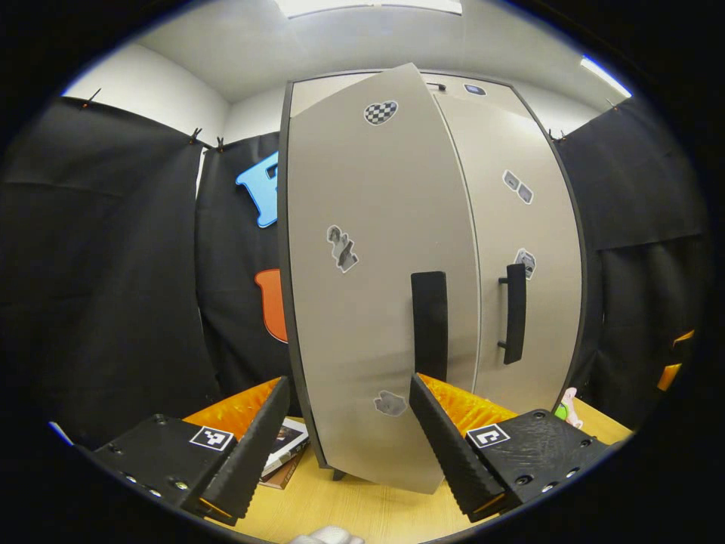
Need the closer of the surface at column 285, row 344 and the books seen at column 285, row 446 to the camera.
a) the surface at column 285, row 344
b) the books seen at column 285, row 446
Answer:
b
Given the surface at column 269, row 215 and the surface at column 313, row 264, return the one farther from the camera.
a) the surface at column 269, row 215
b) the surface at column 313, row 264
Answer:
a
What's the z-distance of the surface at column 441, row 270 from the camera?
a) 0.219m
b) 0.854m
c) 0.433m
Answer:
a
